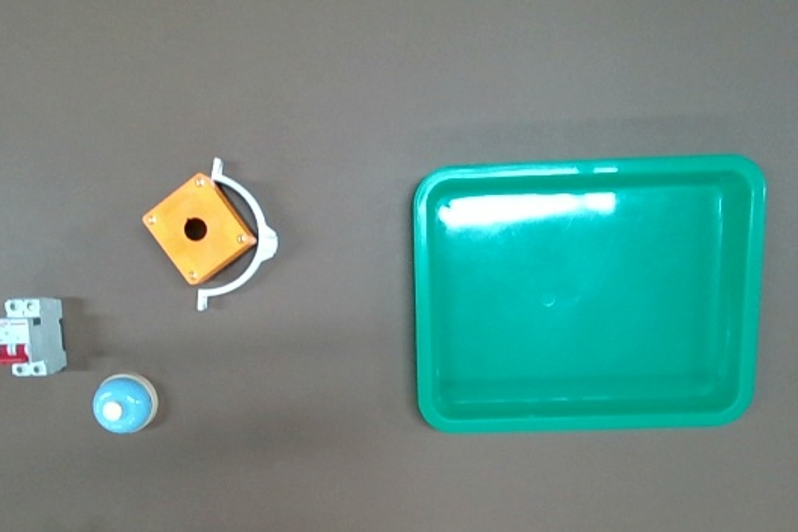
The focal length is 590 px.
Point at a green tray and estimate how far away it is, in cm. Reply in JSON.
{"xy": [590, 287], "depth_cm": 58.8}
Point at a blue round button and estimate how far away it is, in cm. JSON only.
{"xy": [126, 398], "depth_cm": 59.8}
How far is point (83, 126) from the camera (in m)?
0.59
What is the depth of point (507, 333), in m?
0.60
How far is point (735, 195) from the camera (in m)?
0.55
